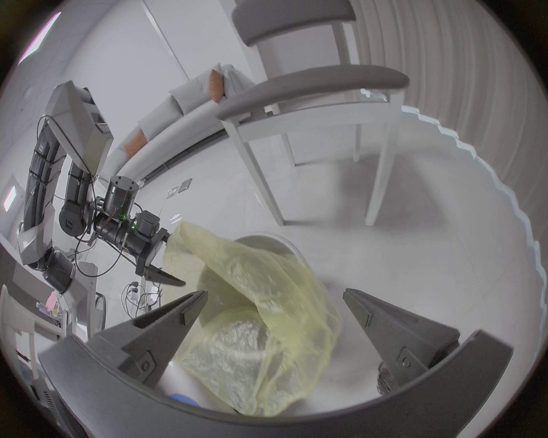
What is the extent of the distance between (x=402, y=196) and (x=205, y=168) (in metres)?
1.358

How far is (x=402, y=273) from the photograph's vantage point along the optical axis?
1.111ft

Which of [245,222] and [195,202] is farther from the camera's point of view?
[195,202]

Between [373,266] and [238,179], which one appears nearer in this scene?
[373,266]

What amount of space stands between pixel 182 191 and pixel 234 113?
1.090 metres

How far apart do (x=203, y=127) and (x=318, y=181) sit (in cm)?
136.8

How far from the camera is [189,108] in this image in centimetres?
145.0

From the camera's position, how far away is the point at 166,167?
166.4 cm

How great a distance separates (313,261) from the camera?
46.3 cm

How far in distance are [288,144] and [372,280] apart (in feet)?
2.188

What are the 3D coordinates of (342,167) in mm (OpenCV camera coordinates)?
(337, -252, 659)

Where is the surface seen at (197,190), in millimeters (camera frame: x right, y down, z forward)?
(-558, -215, 1008)

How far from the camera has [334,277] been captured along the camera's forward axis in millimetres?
413

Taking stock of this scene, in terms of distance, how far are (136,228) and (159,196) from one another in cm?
138.6

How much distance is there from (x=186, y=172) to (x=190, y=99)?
103.8cm

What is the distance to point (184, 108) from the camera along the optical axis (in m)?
1.453

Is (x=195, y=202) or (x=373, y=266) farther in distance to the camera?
(x=195, y=202)

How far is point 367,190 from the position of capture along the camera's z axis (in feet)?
1.784

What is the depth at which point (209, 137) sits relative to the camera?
1579 mm

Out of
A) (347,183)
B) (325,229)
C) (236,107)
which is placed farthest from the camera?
(347,183)

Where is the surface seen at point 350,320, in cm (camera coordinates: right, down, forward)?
(21.0, 27.8, 32.8)

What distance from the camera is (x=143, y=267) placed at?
18.6cm

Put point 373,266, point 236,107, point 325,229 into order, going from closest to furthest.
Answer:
1. point 236,107
2. point 373,266
3. point 325,229
